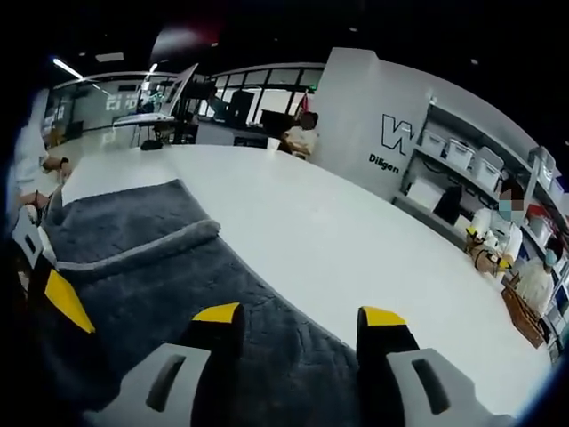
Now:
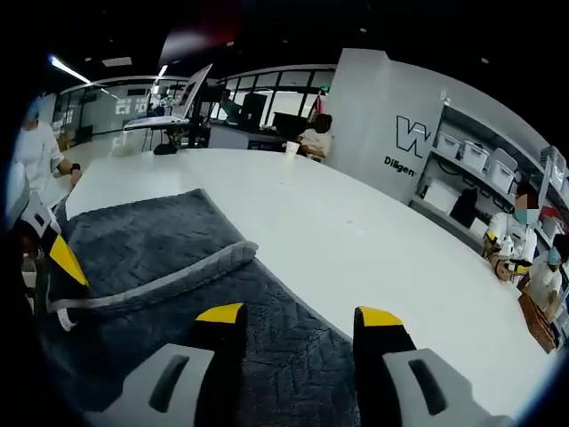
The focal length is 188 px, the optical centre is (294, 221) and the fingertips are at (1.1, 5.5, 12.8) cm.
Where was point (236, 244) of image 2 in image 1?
[201, 221]
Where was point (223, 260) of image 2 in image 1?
[189, 234]
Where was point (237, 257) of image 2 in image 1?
[201, 232]
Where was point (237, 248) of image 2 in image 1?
[202, 225]
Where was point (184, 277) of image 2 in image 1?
[155, 246]
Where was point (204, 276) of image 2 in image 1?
[171, 246]
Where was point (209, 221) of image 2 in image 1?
[183, 206]
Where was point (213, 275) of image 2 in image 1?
[180, 246]
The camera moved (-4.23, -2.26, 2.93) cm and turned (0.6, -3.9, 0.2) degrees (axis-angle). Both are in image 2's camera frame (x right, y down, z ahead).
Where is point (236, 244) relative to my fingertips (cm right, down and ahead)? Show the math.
In image 1: (201, 221)
Lens distortion: small
Without the rotation = (201, 221) rotated by (-0.6, 3.9, -0.2) degrees = (216, 223)
Disparity in y = 223 − 244 = -21 px
Pixels from centre = 223 − 221 = 2 px
Depth = (focal length × move down − pixels from centre × move ahead) / disparity = (188 × (-2.26) − 2 × 2.93) / (-21) = (-424.88 − 5.86) / (-21) = -430.74 / (-21) = 20.5 cm
Right of the camera ≈ -6.5 cm
Down from the camera ≈ 2.5 cm
From the fingertips = (right, down, depth) − fingertips = (-6.5, 2.5, 20.5) − (1.1, 5.5, 12.8) = (-7.6, -3.0, 7.7) cm
Between the fingers? no
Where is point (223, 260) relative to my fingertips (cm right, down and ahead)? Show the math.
In image 1: (189, 234)
Lens distortion: noticeable, but triangulation still works here
Without the rotation = (189, 234) rotated by (-0.6, 3.9, -0.2) degrees = (205, 236)
Disparity in y = 236 − 260 = -24 px
Pixels from centre = 236 − 221 = 15 px
Depth = (focal length × move down − pixels from centre × move ahead) / disparity = (188 × (-2.26) − 15 × 2.93) / (-24) = (-424.88 − 43.95) / (-24) = -468.83 / (-24) = 19.5 cm
Right of the camera ≈ -7.9 cm
Down from the camera ≈ 4.2 cm
From the fingertips = (right, down, depth) − fingertips = (-7.9, 4.2, 19.5) − (1.1, 5.5, 12.8) = (-9.0, -1.3, 6.7) cm
Between the fingers? no
